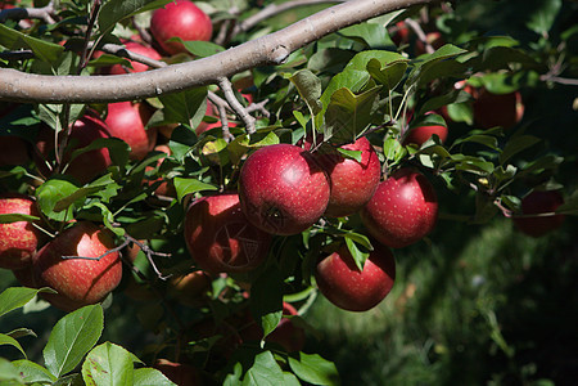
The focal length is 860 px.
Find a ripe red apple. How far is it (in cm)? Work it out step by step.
Position in the image: (283, 189)
Edge pixels: (248, 157), (316, 220)
Span in the image = √((316 - 248)² + (220 - 157)²) = 93 px
Real span ≈ 7.6 cm
Distance from the camera = focal length · real span / span in the image = 860 · 7.6 / 93 = 70.3 cm
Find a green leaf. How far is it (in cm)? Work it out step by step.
Position in the image: (267, 300)
Edge pixels: (263, 337), (270, 268)
Span in the image = √((270 - 263)² + (337 - 268)²) = 69 px
Real span ≈ 6.5 cm
Distance from the camera = focal length · real span / span in the image = 860 · 6.5 / 69 = 81.0 cm
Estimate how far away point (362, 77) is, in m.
0.71
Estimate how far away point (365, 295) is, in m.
0.85
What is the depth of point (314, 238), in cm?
84.3
